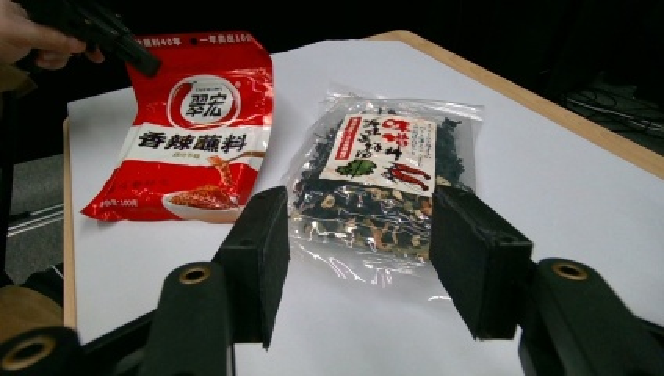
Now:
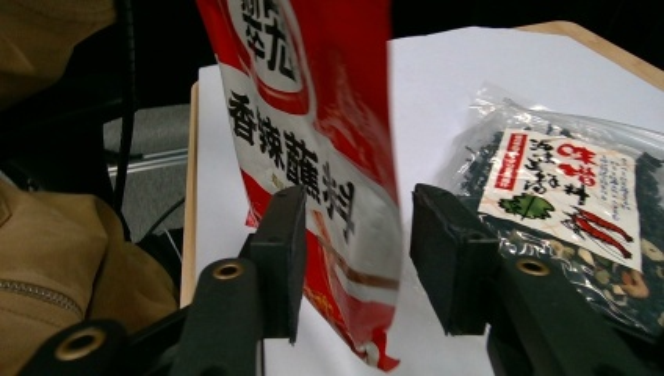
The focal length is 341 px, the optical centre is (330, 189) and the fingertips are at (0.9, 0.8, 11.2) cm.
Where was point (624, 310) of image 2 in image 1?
[422, 226]
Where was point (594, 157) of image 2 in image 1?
[408, 125]
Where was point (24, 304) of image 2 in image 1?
out of view
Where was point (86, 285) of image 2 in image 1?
out of view
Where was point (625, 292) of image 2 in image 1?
[423, 213]
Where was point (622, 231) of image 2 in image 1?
[424, 173]
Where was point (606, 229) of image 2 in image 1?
[413, 174]
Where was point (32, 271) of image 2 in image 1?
out of view
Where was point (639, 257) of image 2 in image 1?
[433, 188]
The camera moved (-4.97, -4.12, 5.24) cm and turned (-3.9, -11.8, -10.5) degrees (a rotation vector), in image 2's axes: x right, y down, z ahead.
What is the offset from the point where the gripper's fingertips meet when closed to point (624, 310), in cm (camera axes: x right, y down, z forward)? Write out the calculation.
Match in image 1: (422, 226)
Lens distortion: small
With the camera's turn undone = (422, 226) rotated by (3.9, 11.8, 10.5) degrees = (495, 229)
Shift in x = 495 − 624 = -129 px
Pixels from centre = 495 − 330 = 165 px
Depth = (focal length × move right − pixels from centre × move ahead) ÷ shift = (341 × (-4.97) − 165 × 5.24) ÷ (-129) = (-1694.77 − 864.6) ÷ (-129) = -2559.37 ÷ (-129) = 19.8 cm
Right of the camera = (x − centre x) × depth ÷ focal length = (624 − 330) × 19.8 ÷ 341 = 17.1 cm
Down from the camera = (y − centre y) × depth ÷ focal length = (310 − 189) × 19.8 ÷ 341 = 7.0 cm
From the fingertips = (right, down, depth) − fingertips = (17.1, 7.0, 19.8) − (0.9, 0.8, 11.2) = (16.2, 6.2, 8.6) cm
Would the fingertips close on that exact spot? no
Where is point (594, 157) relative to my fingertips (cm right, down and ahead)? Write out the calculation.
Match in image 1: (408, 125)
Lens distortion: small
With the camera's turn undone = (408, 125) rotated by (3.9, 11.8, 10.5) degrees = (502, 118)
Shift in x = 502 − 594 = -92 px
Pixels from centre = 502 − 330 = 172 px
Depth = (focal length × move right − pixels from centre × move ahead) ÷ shift = (341 × (-4.97) − 172 × 5.24) ÷ (-92) = (-1694.77 − 901.28) ÷ (-92) = -2596.05 ÷ (-92) = 28.2 cm
Right of the camera ≈ 22.0 cm
Down from the camera ≈ -2.7 cm
From the fingertips = (right, down, depth) − fingertips = (22.0, -2.7, 28.2) − (0.9, 0.8, 11.2) = (21.1, -3.5, 17.0) cm
Would the fingertips close on that exact spot? no
